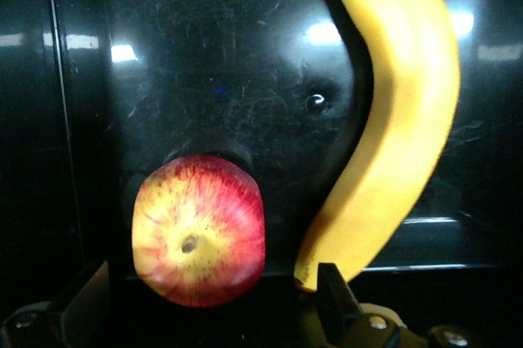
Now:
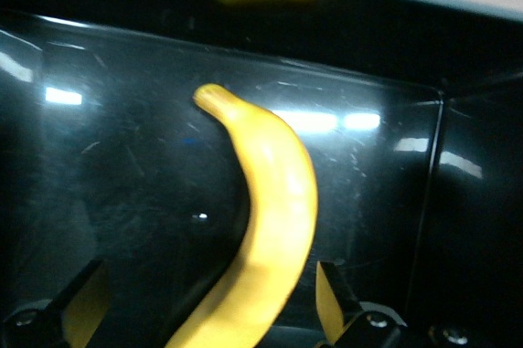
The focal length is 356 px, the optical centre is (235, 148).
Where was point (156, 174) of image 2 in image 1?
[262, 61]
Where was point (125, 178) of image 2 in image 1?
[231, 72]
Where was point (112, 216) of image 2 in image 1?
[225, 114]
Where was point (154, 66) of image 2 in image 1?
out of view
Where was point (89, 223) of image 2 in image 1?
[203, 125]
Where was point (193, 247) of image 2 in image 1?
[313, 133]
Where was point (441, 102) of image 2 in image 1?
out of view
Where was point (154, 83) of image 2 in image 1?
out of view
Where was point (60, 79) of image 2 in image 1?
out of view
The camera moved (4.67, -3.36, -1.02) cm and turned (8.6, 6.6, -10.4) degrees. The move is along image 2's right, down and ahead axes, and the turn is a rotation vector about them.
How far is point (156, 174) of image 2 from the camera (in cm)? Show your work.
Same point in image 1: (262, 61)
Lens distortion: small
Corrected for the turn = (262, 61) rotated by (-8.6, -6.6, 10.4) degrees = (231, 118)
Shift in x = 231 - 156 = 75 px
Pixels from centre = 231 - 235 = -4 px
Depth = (focal length * move right - pixels from centre * move ahead) / shift = (356 * 4.67 - (-4) * (-1.02)) / 75 = (1662.52 - 4.08) / 75 = 1658.44 / 75 = 22.1 cm
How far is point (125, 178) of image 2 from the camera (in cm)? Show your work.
Same point in image 1: (231, 72)
Lens distortion: small
Corrected for the turn = (231, 72) rotated by (-8.6, -6.6, 10.4) degrees = (199, 123)
Shift in x = 199 - 125 = 74 px
Pixels from centre = 199 - 235 = -36 px
Depth = (focal length * move right - pixels from centre * move ahead) / shift = (356 * 4.67 - (-36) * (-1.02)) / 74 = (1662.52 - 36.72) / 74 = 1625.8 / 74 = 22.0 cm
